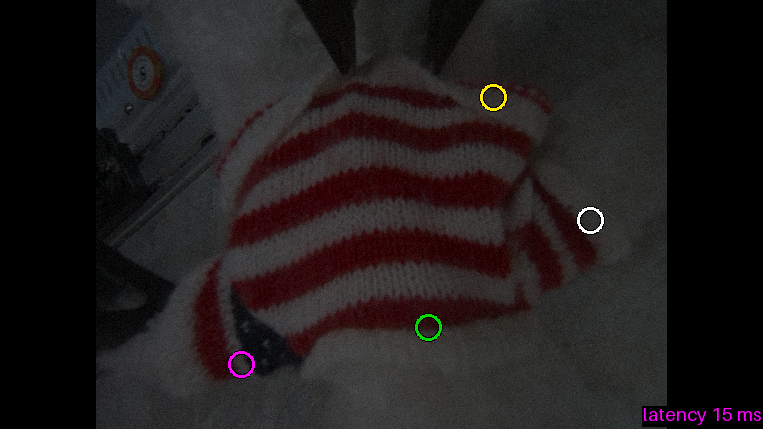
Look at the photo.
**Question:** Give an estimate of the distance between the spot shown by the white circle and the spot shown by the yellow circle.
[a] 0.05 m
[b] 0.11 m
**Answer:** [a]

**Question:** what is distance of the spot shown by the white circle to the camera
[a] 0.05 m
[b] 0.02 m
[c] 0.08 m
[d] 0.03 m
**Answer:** [c]

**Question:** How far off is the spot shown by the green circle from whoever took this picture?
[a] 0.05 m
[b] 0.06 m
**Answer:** [b]

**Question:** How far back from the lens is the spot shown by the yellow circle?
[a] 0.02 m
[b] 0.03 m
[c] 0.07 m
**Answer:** [c]

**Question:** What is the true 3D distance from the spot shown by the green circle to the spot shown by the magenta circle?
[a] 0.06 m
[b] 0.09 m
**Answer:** [a]

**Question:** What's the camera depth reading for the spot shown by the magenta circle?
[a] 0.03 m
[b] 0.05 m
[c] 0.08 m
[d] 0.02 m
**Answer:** [c]

